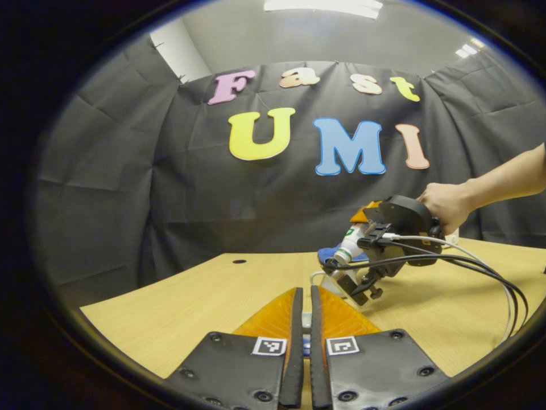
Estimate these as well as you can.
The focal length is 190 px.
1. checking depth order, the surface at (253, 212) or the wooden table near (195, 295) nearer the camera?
the wooden table near (195, 295)
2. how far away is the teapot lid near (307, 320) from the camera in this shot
about 8.7 centimetres
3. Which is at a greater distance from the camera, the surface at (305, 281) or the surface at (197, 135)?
the surface at (197, 135)
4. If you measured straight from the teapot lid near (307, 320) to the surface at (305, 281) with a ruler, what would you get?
about 44.7 centimetres
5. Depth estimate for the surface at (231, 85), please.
about 91.8 centimetres
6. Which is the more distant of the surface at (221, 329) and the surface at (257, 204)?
the surface at (257, 204)
